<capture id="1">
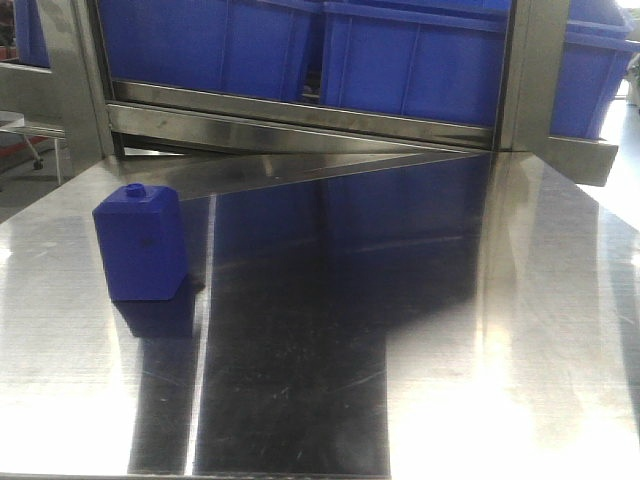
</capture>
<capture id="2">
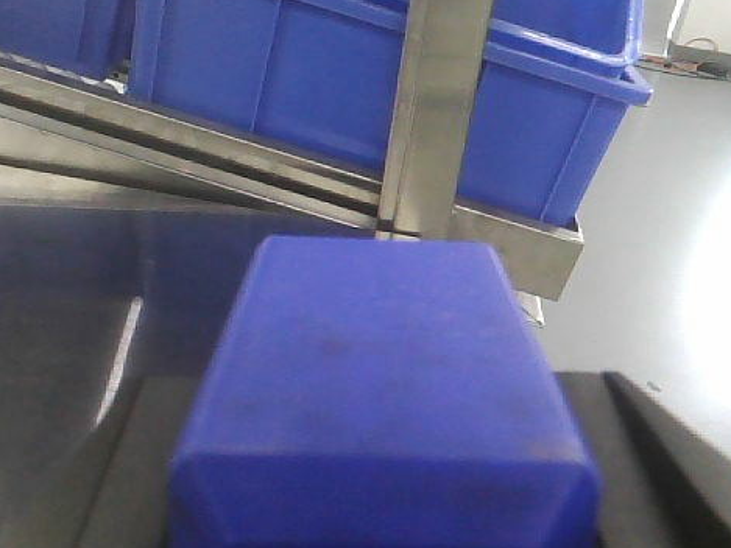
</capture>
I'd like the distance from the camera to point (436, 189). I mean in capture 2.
65.1 cm
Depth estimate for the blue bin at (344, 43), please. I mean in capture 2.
67.3 cm
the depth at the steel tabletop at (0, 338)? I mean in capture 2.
48.0 cm
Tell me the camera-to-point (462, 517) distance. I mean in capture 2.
7.3 cm
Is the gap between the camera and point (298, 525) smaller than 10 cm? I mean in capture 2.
yes
